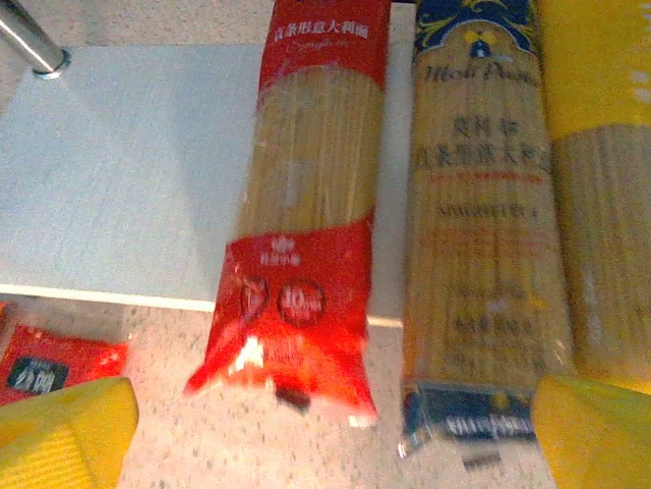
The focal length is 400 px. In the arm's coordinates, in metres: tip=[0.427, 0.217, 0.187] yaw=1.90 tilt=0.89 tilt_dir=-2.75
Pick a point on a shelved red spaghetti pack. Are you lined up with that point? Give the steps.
Shelved red spaghetti pack: pixel (288, 333)
Where the gripper would land if it went straight down: (350, 413)
Offset right in the image ≈ -0.025 m
Offset up in the image ≈ 0.032 m
Image right, in the arm's axes = (cos(yaw), sin(yaw)) = (cos(1.90), sin(1.90)) = (-0.323, 0.946)
Image up, in the arm's axes = (-sin(yaw), cos(yaw)) = (-0.946, -0.323)
Move = offset right · image right + offset up · image up = -0.025 · (-0.323, 0.946) + 0.032 · (-0.946, -0.323) = (-0.022, -0.034) m
Goal = tip + move = (0.427, 0.217) + (-0.022, -0.034) = (0.405, 0.183) m
Length of the move = √((-0.022)² + (-0.034)²) = 0.040 m
Lined up (within 0.02 m)? 0.040 ≥ 0.02, so no
